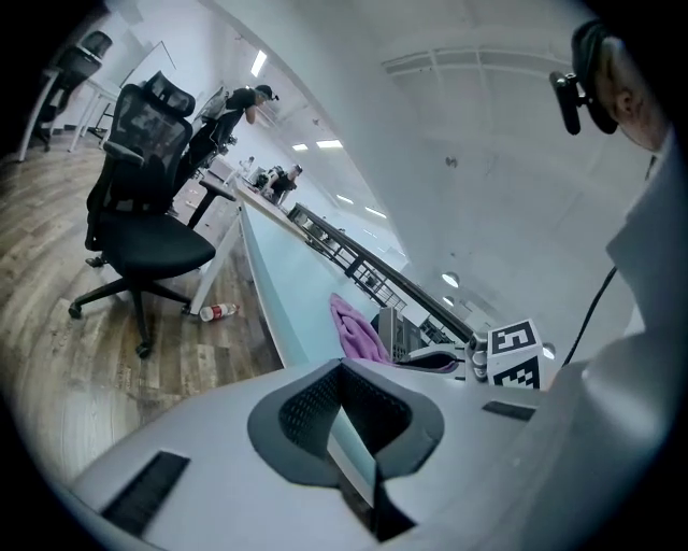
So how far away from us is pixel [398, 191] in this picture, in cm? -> Estimated at 323 cm.
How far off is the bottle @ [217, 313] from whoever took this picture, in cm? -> Estimated at 89 cm.
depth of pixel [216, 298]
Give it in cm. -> I'd say 108 cm.
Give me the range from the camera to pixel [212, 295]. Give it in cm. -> 106 cm, roughly.
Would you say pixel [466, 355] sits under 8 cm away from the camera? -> No.
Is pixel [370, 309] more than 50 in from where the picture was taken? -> No.
